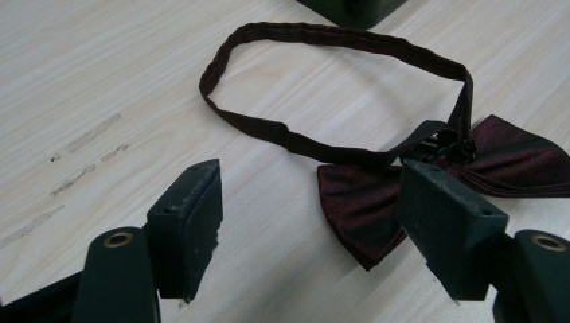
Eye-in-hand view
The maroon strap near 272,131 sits 17.3 cm from the camera.
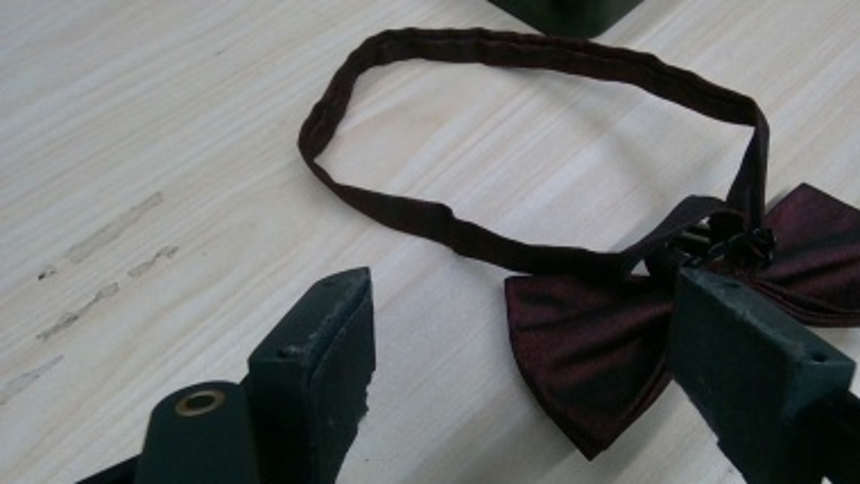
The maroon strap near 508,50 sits 20.0 cm from the camera.
